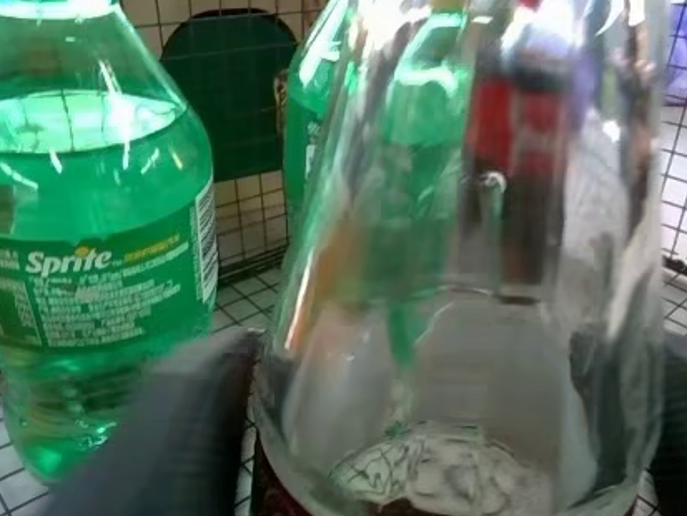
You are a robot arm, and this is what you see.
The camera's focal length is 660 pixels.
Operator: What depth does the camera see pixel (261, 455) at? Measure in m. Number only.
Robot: 0.078
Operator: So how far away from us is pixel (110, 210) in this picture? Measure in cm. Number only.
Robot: 14.0
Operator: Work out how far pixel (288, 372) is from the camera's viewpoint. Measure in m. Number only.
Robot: 0.075
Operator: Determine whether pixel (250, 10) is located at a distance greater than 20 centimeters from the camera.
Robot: yes
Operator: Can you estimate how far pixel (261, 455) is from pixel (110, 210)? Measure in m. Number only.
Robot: 0.080
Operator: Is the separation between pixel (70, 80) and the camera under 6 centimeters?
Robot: no
